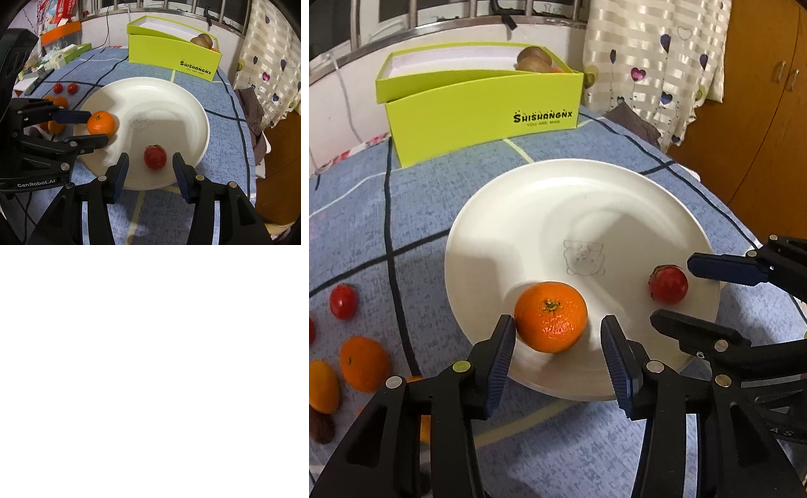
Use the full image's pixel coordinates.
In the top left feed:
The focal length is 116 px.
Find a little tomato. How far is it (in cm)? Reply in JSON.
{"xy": [155, 157], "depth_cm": 11.7}
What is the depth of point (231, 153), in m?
0.150
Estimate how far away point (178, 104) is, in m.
0.192
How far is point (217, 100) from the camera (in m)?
0.232
